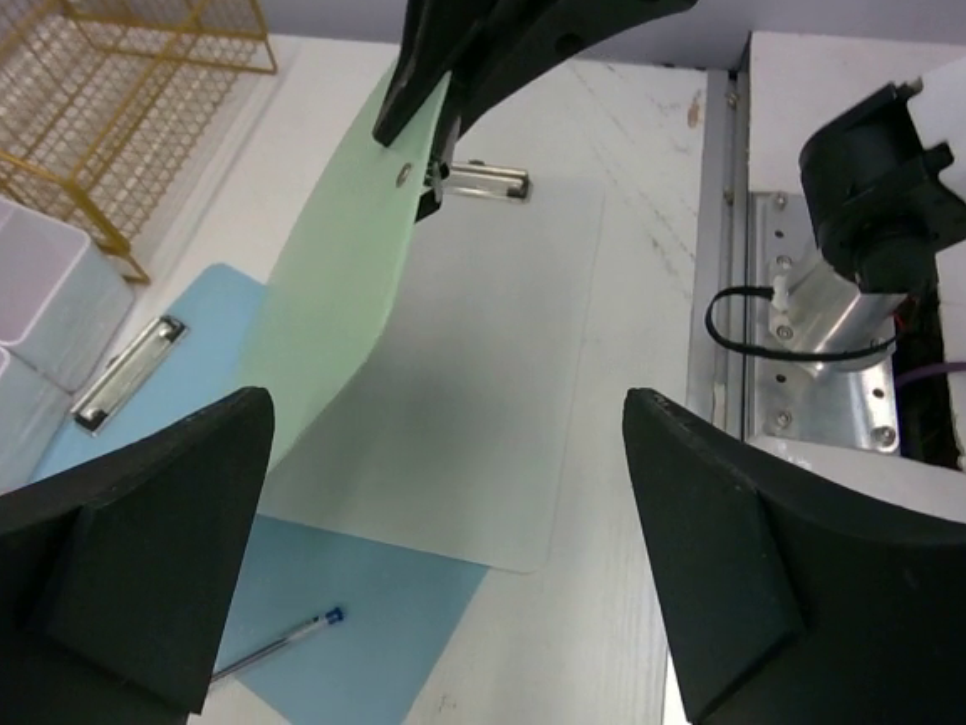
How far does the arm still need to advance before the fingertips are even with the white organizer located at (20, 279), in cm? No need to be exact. That'd be 23 cm.
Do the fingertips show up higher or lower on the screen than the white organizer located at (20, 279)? In the camera image, the fingertips appear lower than the white organizer located at (20, 279).
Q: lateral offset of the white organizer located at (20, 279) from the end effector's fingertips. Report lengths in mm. Around 309 mm to the left.
